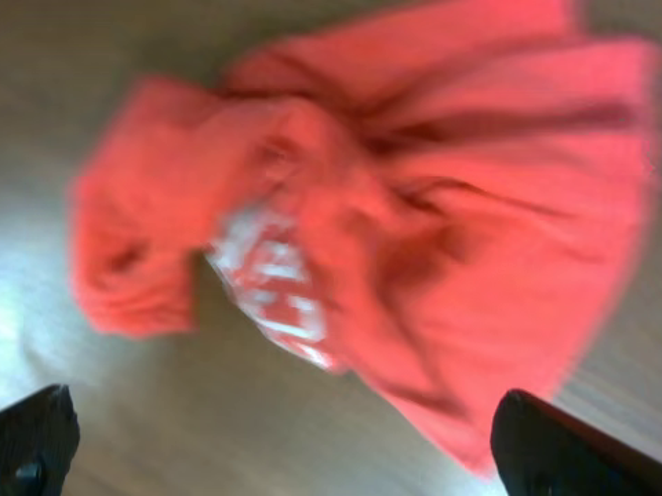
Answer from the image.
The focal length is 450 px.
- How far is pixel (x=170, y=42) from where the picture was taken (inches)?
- Approx. 13.3 in
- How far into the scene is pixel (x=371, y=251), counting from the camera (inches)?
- Approx. 11.7 in
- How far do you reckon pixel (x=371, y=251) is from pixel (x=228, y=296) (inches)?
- Approx. 4.9 in
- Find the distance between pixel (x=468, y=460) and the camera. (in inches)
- Approx. 13.0 in
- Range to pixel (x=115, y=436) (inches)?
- Approx. 14.6 in
